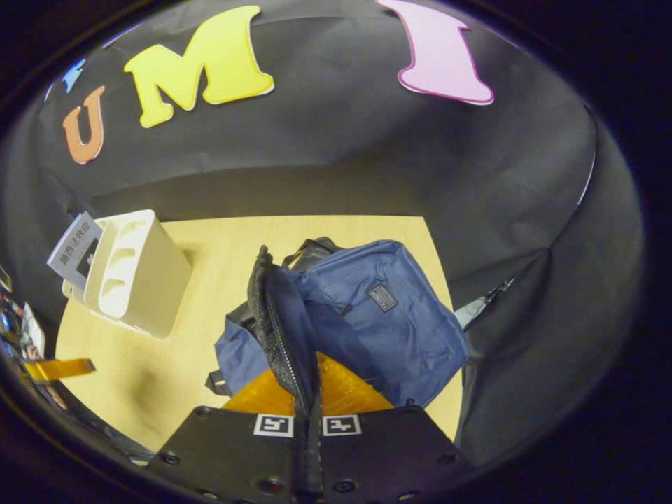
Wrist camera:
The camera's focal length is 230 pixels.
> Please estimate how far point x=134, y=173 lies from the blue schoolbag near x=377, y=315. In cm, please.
74.1
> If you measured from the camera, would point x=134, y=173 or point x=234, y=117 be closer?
point x=234, y=117
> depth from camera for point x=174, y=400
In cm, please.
27.4
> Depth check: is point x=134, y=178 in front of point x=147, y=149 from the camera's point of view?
no
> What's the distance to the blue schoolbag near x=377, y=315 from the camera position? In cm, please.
35.4
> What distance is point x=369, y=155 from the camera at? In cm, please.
40.7
